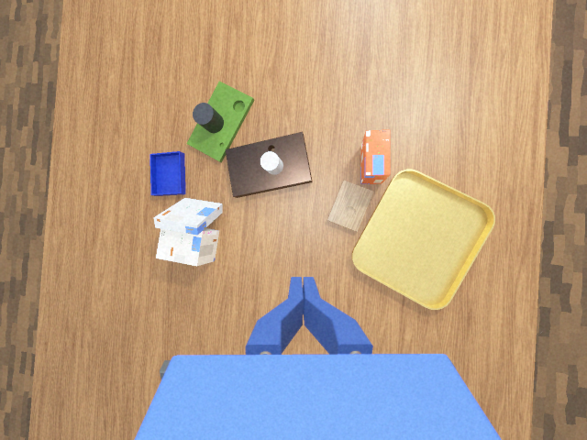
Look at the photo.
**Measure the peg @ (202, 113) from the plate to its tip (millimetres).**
49

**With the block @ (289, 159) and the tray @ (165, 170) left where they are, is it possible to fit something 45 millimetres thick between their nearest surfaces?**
Yes

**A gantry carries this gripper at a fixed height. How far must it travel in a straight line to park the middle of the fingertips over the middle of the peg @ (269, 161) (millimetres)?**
179

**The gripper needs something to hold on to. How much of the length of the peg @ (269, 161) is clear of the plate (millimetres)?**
41

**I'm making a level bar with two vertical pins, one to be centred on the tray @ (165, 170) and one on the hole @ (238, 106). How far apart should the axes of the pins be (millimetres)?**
200

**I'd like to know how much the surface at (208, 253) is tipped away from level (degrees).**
90

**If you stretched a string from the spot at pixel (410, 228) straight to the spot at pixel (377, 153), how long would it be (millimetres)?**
161

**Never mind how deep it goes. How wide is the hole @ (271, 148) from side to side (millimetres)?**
13

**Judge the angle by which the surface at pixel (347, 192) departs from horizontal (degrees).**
0

